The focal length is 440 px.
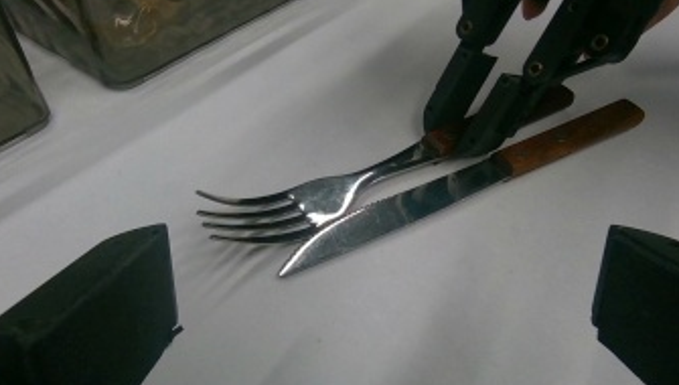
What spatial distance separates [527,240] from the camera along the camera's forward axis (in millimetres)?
176

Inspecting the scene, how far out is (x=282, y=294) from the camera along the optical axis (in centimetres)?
14.6

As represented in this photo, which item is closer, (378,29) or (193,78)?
(193,78)

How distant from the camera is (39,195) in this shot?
16.0 centimetres

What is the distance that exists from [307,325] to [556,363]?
0.083 metres

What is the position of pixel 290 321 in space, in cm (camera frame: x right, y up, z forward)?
(-1.6, -4.2, 14.1)

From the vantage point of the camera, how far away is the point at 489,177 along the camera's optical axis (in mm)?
193

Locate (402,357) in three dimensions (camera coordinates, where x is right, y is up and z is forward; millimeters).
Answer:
(20, -52, 137)

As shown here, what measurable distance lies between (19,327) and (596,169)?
9.01 inches

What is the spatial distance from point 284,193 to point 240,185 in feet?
0.059

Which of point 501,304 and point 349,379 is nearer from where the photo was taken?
point 349,379

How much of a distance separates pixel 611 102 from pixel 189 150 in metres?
0.231

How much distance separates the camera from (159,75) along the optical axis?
0.707 feet

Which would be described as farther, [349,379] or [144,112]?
[144,112]

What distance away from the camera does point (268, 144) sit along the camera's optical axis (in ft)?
0.635

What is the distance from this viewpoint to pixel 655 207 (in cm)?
19.8

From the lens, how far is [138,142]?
185 millimetres

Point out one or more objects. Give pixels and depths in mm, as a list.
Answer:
- fork (319,199): 176 mm
- knife (400,215): 174 mm
